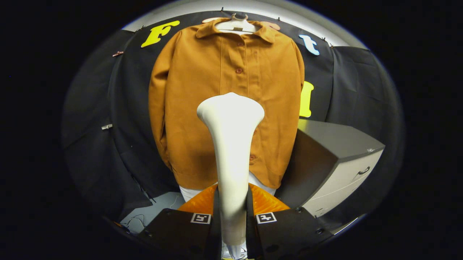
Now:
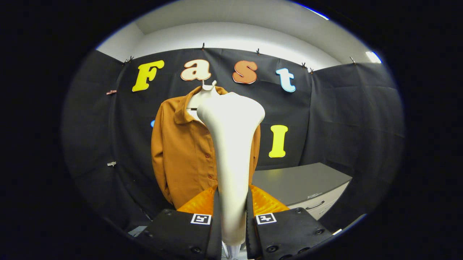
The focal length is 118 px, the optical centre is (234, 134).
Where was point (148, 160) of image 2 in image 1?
[147, 119]
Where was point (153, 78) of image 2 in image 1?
[166, 33]
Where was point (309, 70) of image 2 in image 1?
[330, 44]
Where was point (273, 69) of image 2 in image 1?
[296, 33]
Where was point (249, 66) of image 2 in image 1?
[271, 26]
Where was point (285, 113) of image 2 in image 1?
[310, 72]
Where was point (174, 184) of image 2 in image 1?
[178, 124]
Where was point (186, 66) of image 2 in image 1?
[203, 22]
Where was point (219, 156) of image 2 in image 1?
moved
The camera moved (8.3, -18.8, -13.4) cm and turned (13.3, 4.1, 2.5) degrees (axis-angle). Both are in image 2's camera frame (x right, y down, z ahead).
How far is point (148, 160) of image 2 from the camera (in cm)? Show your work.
Match in image 1: (147, 119)
Lens distortion: too large to triangulate
Depth by eye ≈ 69.0 cm
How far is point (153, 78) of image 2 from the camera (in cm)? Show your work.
Match in image 1: (166, 33)
Lens distortion: too large to triangulate
Depth by eye ≈ 64.5 cm
